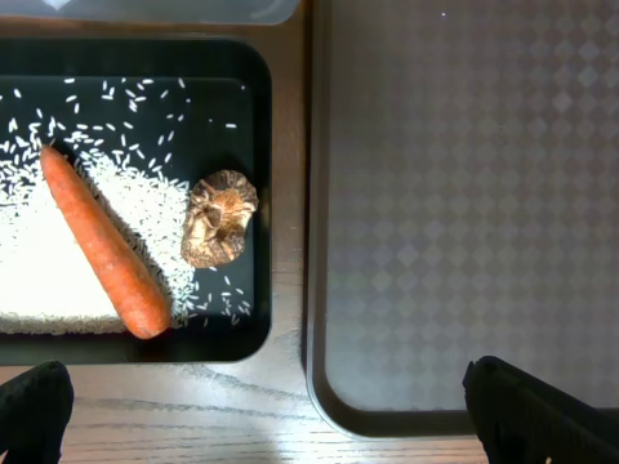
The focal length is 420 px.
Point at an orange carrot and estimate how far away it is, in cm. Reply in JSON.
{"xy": [139, 302], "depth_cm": 25.1}
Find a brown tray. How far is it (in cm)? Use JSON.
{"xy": [494, 169], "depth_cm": 28.7}
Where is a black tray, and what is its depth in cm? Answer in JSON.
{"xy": [219, 59], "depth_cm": 26.4}
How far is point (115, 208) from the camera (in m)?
0.276
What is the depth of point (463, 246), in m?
0.289
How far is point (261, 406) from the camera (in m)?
0.291
